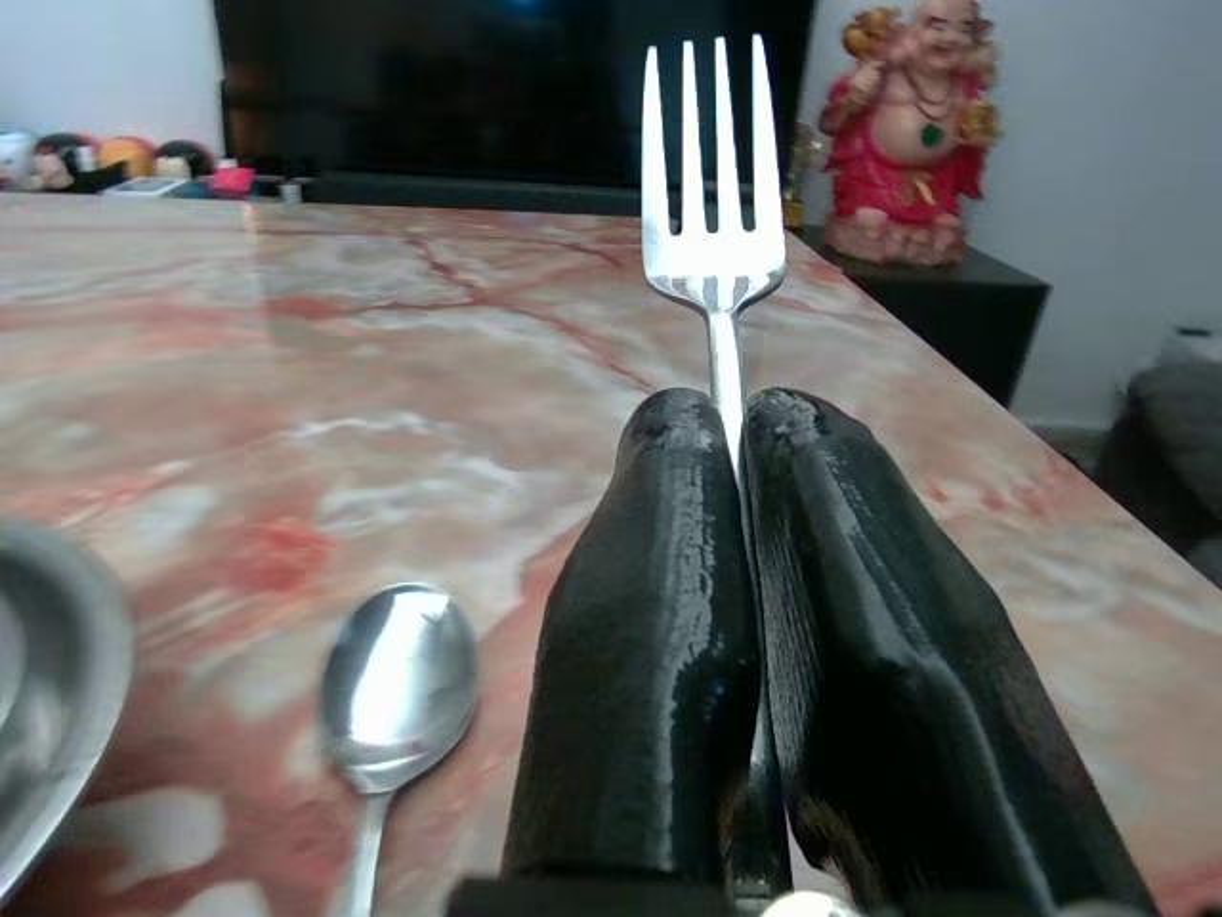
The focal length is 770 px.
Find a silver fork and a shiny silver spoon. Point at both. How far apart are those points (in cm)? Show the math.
Silver fork: pixel (718, 272), depth ≈ 12.6 cm
Shiny silver spoon: pixel (401, 667), depth ≈ 20.2 cm
Offset across the image ≈ 11.3 cm
Depth offset = 20.2 - 12.6 = 7.6 cm
Straight-line distance = √(offset across the image² + depth offset²) = √(11.3² + 7.6²) = 13.6 cm
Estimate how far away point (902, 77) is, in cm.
140.1
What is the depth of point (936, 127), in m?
1.42
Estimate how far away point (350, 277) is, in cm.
57.3
